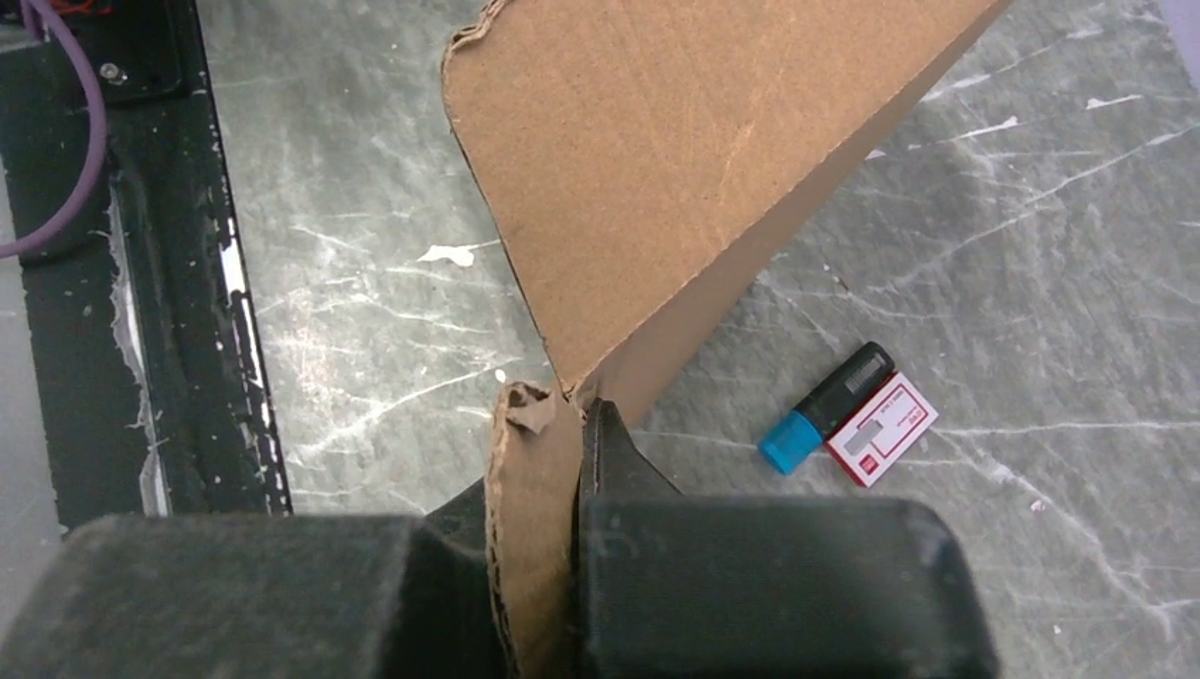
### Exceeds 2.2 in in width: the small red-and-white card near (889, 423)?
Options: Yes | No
No

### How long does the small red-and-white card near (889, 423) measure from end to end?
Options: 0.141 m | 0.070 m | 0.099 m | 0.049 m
0.070 m

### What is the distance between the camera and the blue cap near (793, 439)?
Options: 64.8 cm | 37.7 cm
37.7 cm

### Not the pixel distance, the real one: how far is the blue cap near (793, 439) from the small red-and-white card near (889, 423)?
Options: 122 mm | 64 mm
64 mm

